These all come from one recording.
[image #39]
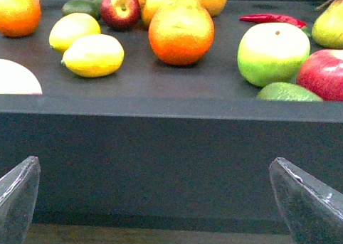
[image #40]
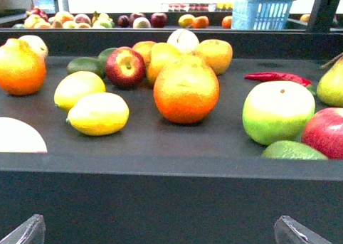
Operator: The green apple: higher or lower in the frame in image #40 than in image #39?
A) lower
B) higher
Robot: A) lower
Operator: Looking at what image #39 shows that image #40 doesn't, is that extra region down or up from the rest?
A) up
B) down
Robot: B) down
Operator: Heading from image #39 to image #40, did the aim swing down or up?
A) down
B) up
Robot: B) up
